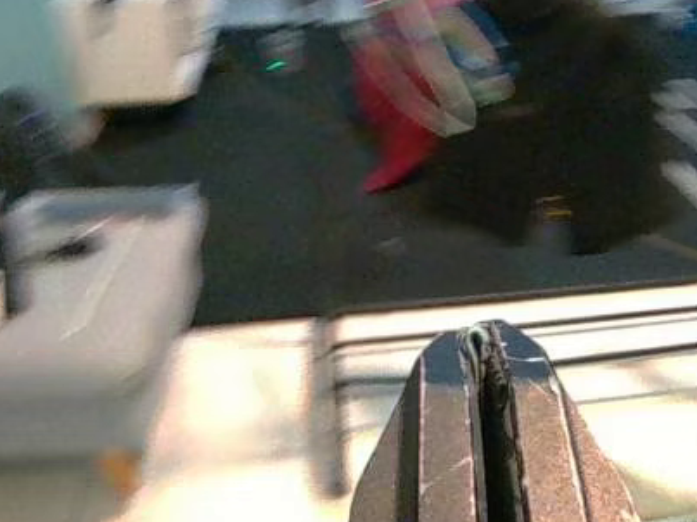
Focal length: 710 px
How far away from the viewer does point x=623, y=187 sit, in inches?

35 inches

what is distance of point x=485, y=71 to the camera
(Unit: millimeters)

821 millimeters

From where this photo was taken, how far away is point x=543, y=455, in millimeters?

74 millimeters

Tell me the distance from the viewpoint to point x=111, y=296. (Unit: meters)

1.00 meters

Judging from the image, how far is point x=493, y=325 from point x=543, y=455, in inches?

1 inch

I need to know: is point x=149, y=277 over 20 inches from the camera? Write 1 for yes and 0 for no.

1

